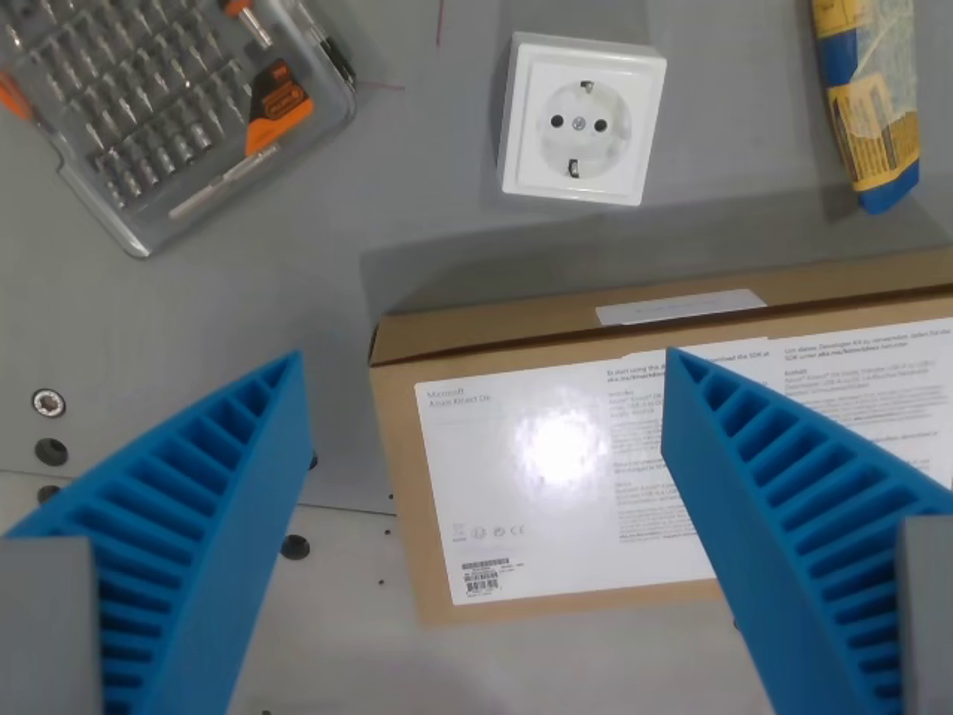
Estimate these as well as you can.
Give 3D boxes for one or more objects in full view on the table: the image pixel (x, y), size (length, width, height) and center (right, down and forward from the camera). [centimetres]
1. white power socket: [579, 121], [6.3, 6.3, 5.1], [4.3, -10.7, 39.8] cm

